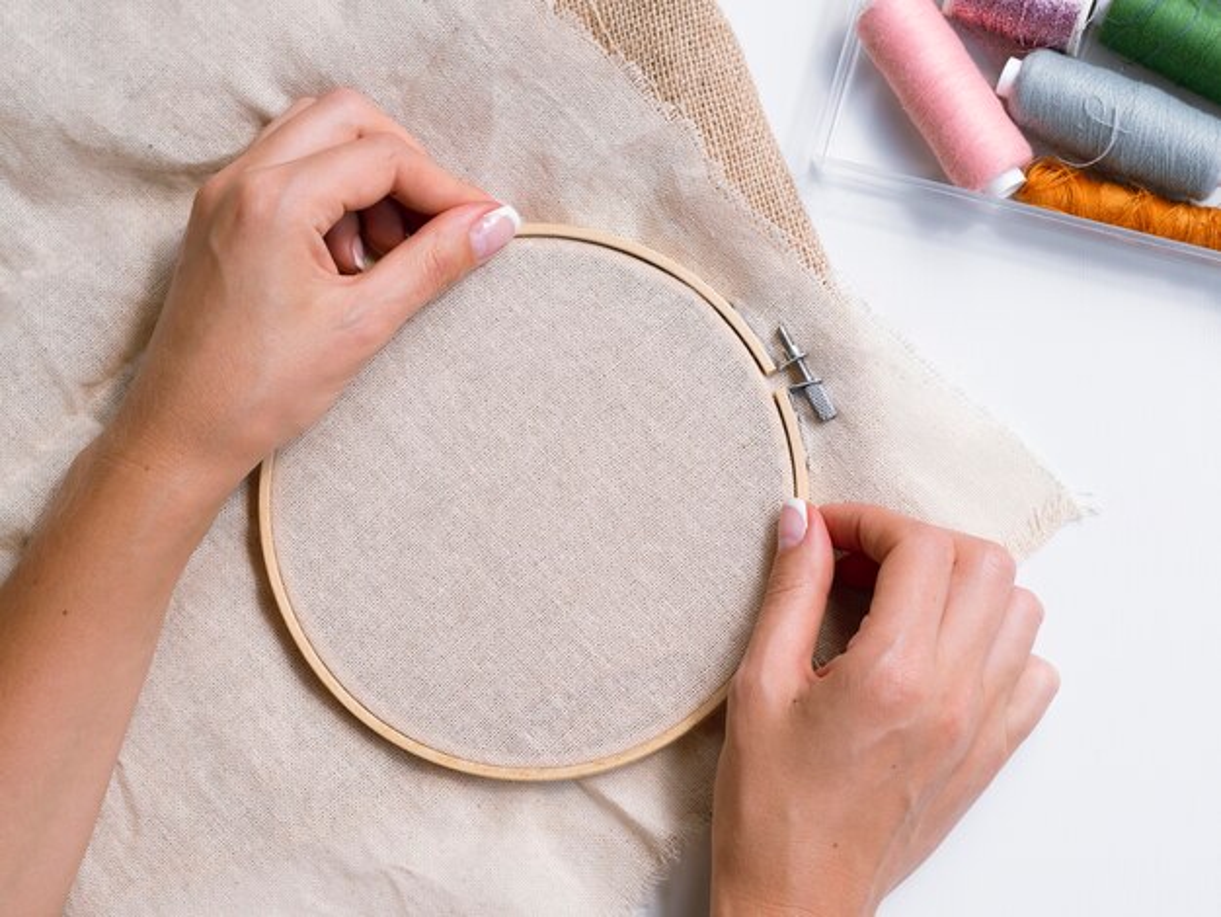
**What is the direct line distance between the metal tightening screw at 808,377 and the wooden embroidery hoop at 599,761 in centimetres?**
14

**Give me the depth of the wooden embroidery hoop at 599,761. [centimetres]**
61

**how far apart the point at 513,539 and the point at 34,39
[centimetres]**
22

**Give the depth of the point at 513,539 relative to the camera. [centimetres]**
61

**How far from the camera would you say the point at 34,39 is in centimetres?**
62

